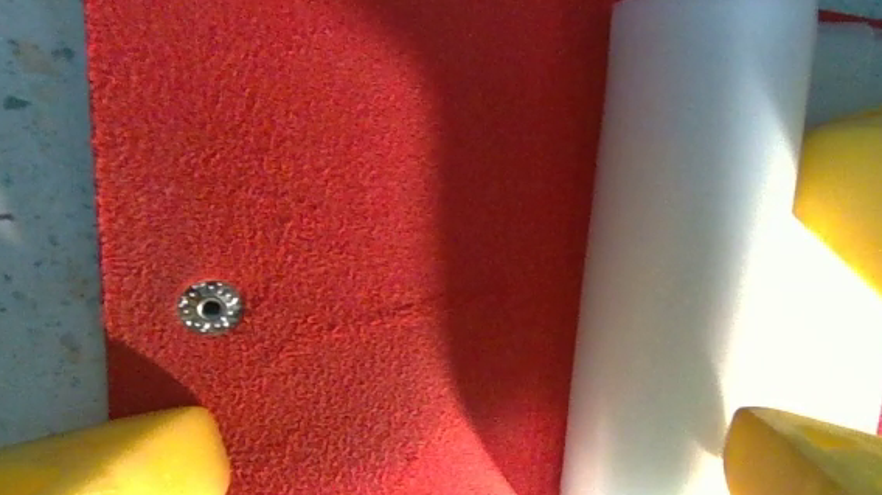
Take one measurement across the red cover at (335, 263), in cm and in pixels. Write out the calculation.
Real span ≈ 7.6 cm
Edges: (99, 217), (577, 312)
Span in the image = √((577 − 99)² + (312 − 217)²) = 487 px
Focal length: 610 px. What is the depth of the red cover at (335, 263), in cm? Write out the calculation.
Depth = focal length × real span ÷ span in the image = 610 × 7.6 ÷ 487 = 9.5 cm
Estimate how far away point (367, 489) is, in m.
0.101
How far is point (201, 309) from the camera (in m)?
0.088
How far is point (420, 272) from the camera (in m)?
0.097
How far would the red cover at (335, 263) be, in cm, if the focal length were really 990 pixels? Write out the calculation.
Depth = focal length × real span ÷ span in the image = 990 × 7.6 ÷ 487 = 15.4 cm
